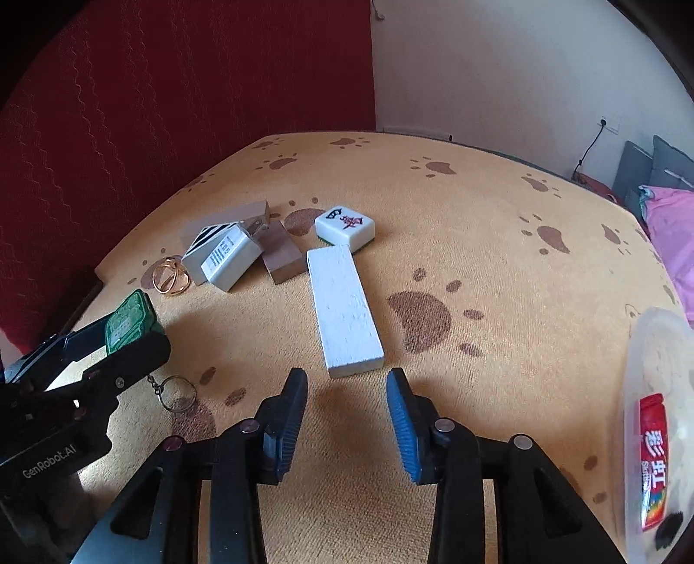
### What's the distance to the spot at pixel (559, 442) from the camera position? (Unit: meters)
0.099 meters

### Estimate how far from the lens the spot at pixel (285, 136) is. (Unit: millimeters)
441 millimeters

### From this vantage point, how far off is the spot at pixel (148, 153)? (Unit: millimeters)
266 millimeters

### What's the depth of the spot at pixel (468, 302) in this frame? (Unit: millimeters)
162 millimeters

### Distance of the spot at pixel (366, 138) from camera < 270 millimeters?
No

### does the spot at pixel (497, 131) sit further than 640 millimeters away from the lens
Yes

